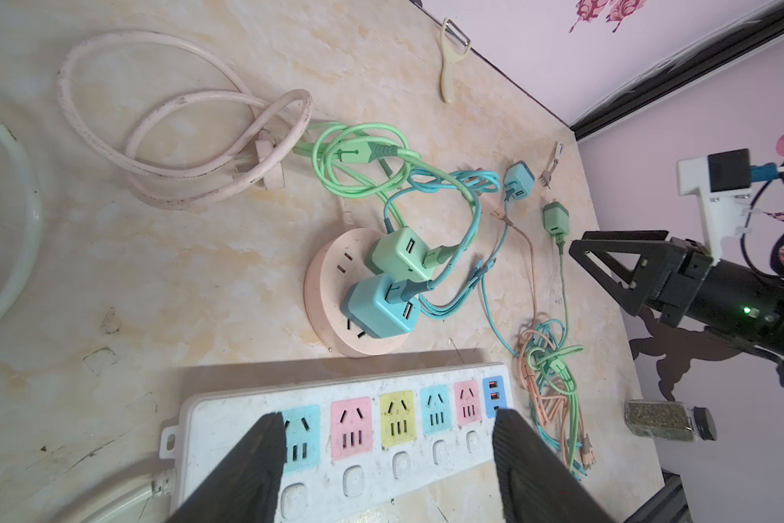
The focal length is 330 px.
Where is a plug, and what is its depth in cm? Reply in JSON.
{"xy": [373, 306], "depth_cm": 22.2}
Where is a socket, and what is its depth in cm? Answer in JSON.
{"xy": [350, 412], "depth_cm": 23.3}
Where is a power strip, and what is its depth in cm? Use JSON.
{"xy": [380, 434], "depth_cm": 24.3}
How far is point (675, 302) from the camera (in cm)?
28.2
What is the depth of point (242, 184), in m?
0.196
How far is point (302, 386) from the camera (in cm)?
21.9
